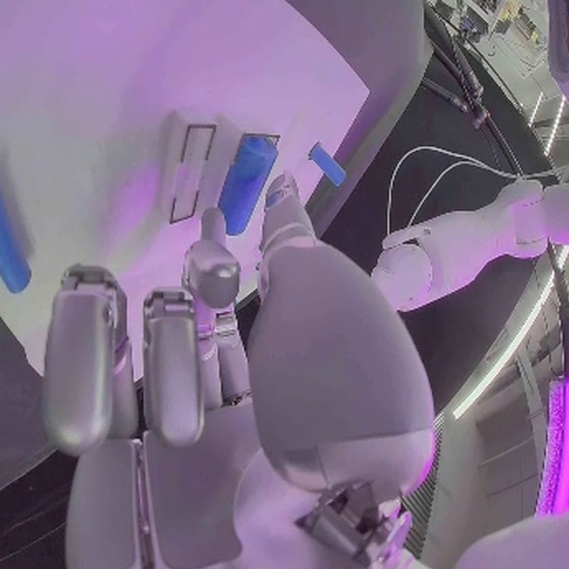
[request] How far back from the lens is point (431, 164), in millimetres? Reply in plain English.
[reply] From the lens, point (431, 164) is about 592 mm away.
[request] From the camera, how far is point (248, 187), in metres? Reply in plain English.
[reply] From the viewpoint of this photo, point (248, 187) is 0.139 m away.
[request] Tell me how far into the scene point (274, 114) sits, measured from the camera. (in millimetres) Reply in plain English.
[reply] Point (274, 114) lies at roughly 150 mm from the camera.
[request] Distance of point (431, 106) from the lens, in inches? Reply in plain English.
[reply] The depth of point (431, 106) is 20.4 in.
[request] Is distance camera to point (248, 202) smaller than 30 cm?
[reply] Yes
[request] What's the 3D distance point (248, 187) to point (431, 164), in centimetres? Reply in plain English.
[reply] Straight-line distance, point (248, 187) to point (431, 164): 72.0 cm.
